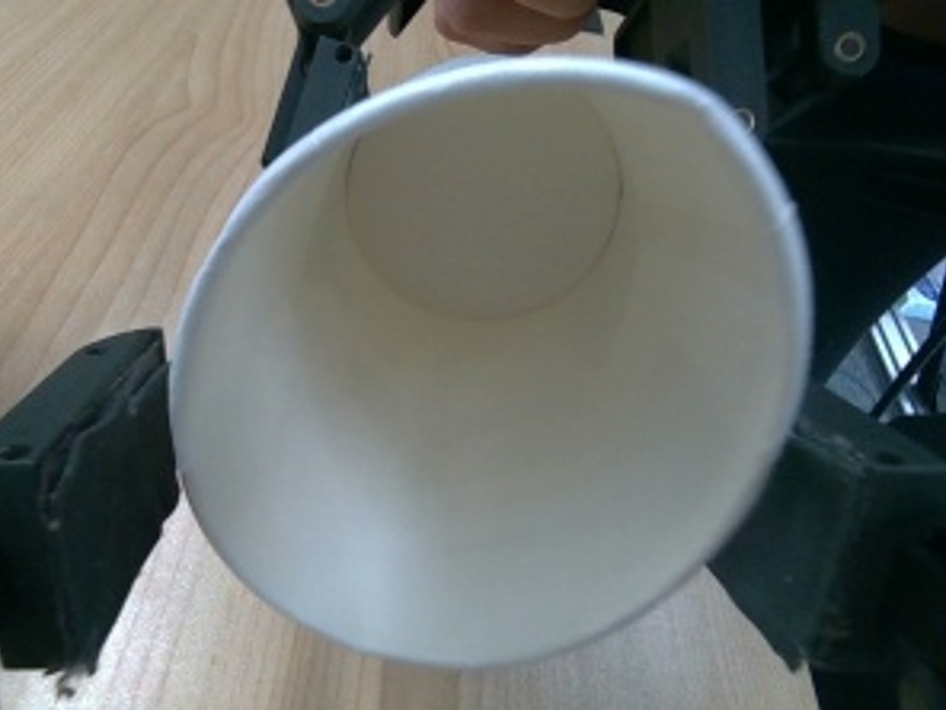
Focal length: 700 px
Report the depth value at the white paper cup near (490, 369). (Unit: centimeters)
about 12.0 centimeters
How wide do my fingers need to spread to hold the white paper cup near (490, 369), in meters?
about 0.064 meters
